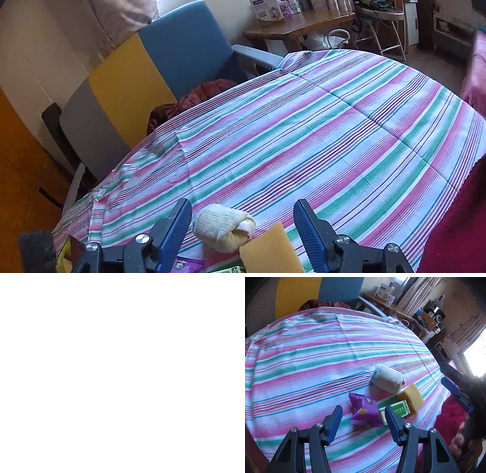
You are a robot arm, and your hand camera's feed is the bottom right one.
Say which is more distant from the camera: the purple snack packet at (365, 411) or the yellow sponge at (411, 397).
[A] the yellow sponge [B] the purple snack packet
A
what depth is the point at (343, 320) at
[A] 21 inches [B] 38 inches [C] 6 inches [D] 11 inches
D
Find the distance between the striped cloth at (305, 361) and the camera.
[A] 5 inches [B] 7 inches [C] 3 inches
B
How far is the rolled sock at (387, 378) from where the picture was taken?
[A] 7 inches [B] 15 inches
A
